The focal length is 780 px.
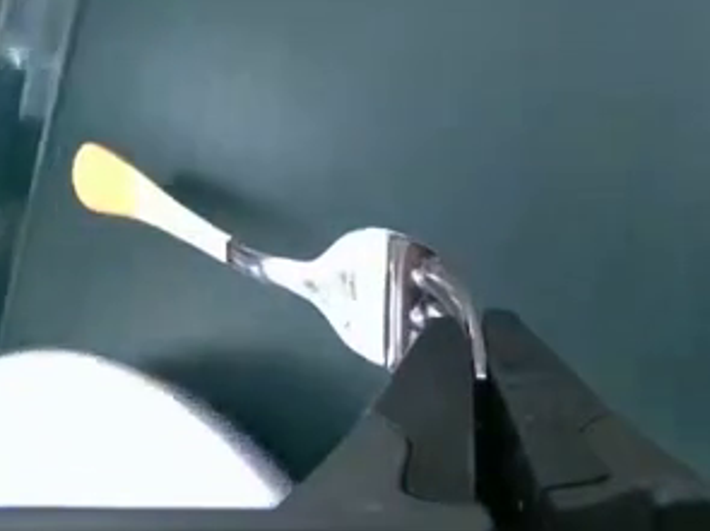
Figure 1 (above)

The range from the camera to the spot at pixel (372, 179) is 0.220 metres.
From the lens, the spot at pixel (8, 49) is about 0.289 metres away.
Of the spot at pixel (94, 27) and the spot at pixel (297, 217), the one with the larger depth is the spot at pixel (94, 27).
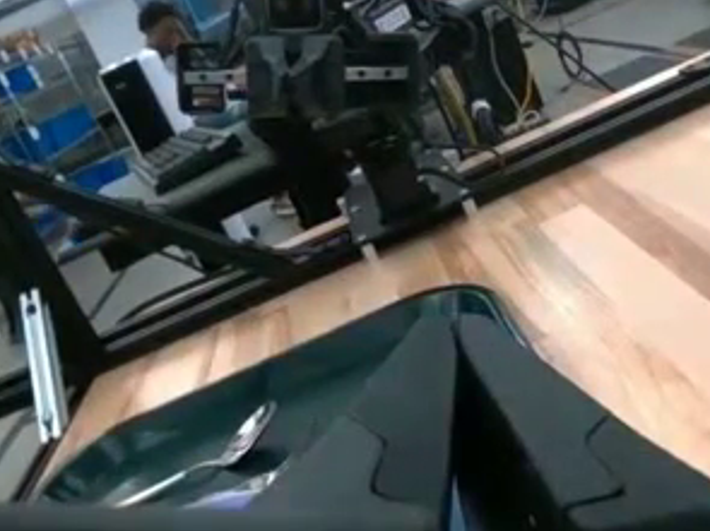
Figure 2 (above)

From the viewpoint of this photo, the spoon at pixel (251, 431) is 0.518 metres away.
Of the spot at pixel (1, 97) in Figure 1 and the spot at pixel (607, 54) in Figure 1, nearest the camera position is the spot at pixel (607, 54) in Figure 1.
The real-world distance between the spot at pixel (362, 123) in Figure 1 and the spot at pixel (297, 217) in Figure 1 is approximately 0.034 metres.
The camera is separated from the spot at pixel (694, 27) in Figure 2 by 3.180 metres.
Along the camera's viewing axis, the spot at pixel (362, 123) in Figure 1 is 0.222 metres out.
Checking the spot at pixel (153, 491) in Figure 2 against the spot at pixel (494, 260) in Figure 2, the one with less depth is the spot at pixel (153, 491) in Figure 2.
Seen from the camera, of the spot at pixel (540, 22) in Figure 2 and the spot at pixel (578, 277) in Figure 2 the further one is the spot at pixel (540, 22) in Figure 2.
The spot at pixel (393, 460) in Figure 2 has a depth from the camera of 0.067 metres.
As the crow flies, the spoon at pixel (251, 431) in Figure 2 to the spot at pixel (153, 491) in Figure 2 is 0.072 metres.
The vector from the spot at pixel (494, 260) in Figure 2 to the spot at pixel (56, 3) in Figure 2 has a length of 3.990 metres.
